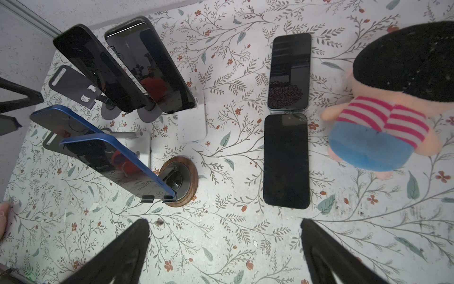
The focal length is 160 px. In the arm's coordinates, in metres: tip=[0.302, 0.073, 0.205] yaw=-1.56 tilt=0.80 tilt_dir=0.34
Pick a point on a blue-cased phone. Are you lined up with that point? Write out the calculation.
Blue-cased phone: at (97, 148)
Spot straight below the gripper: (259, 200)
Offset right in the picture ≈ -0.149 m
Offset up in the picture ≈ 0.059 m
Picture right, in the arm's axes = (cos(yaw), sin(yaw)) = (cos(-1.56), sin(-1.56)) = (0.011, -1.000)
Picture up, in the arm's axes = (-sin(yaw), cos(yaw)) = (1.000, 0.011)
Move = offset right × picture right + offset up × picture up = -0.149 × (0.011, -1.000) + 0.059 × (1.000, 0.011) = (0.057, 0.150) m
Goal = tip + move = (0.302, 0.073) + (0.057, 0.150) = (0.359, 0.223) m
Length of the move = √(0.057² + 0.150²) = 0.160 m
Lined up (within 0.02 m)? 0.160 ≥ 0.02, so no
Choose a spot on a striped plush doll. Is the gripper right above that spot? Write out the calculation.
Striped plush doll: at (402, 80)
Spot straight below the gripper: (259, 200)
Offset right in the picture ≈ 0.174 m
Offset up in the picture ≈ 0.128 m
Picture right, in the arm's axes = (cos(yaw), sin(yaw)) = (cos(-1.56), sin(-1.56)) = (0.011, -1.000)
Picture up, in the arm's axes = (-sin(yaw), cos(yaw)) = (1.000, 0.011)
Move = offset right × picture right + offset up × picture up = 0.174 × (0.011, -1.000) + 0.128 × (1.000, 0.011) = (0.130, -0.173) m
Goal = tip + move = (0.302, 0.073) + (0.130, -0.173) = (0.432, -0.100) m
Length of the move = √(0.130² + (-0.173)²) = 0.216 m
Lined up (within 0.02 m)? 0.216 ≥ 0.02, so no
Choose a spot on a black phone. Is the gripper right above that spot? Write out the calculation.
Black phone: at (78, 43)
Spot straight below the gripper: (259, 200)
Offset right in the picture ≈ -0.250 m
Offset up in the picture ≈ 0.223 m
Picture right, in the arm's axes = (cos(yaw), sin(yaw)) = (cos(-1.56), sin(-1.56)) = (0.011, -1.000)
Picture up, in the arm's axes = (-sin(yaw), cos(yaw)) = (1.000, 0.011)
Move = offset right × picture right + offset up × picture up = -0.250 × (0.011, -1.000) + 0.223 × (1.000, 0.011) = (0.220, 0.252) m
Goal = tip + move = (0.302, 0.073) + (0.220, 0.252) = (0.522, 0.325) m
Length of the move = √(0.220² + 0.252²) = 0.335 m
Lined up (within 0.02 m)? 0.335 ≥ 0.02, so no
